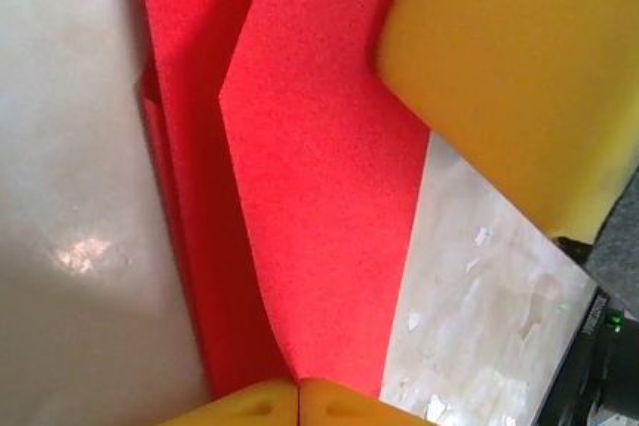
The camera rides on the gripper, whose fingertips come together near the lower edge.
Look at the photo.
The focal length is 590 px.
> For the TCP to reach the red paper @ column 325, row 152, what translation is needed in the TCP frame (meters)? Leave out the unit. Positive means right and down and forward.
+0.004, -0.035, +0.024
